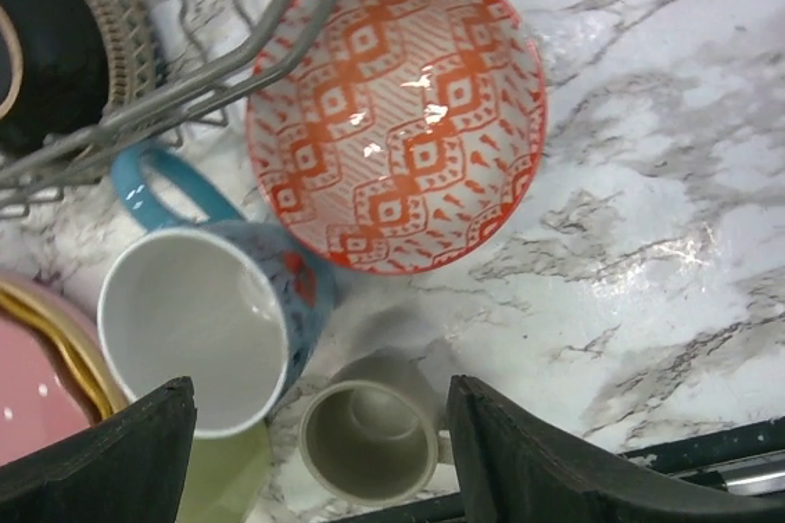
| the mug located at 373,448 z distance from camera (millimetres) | 294 |
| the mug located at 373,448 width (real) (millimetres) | 71 |
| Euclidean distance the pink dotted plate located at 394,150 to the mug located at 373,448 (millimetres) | 154 |
